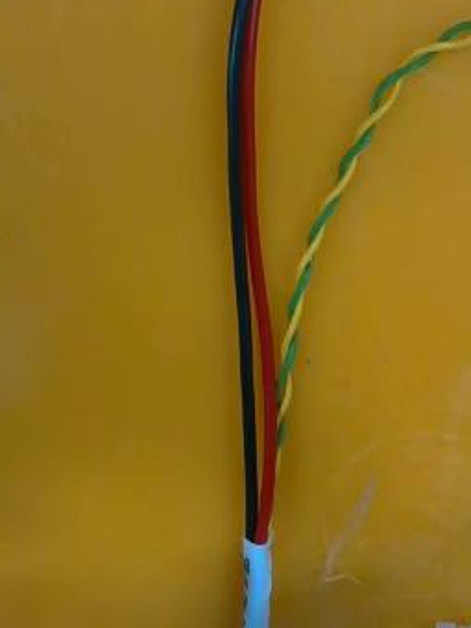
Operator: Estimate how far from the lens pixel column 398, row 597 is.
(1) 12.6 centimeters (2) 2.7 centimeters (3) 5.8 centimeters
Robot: 1
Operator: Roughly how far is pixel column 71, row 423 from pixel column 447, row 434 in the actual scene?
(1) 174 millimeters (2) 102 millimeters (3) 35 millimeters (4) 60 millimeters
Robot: 4
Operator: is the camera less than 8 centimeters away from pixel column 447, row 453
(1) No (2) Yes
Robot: 1
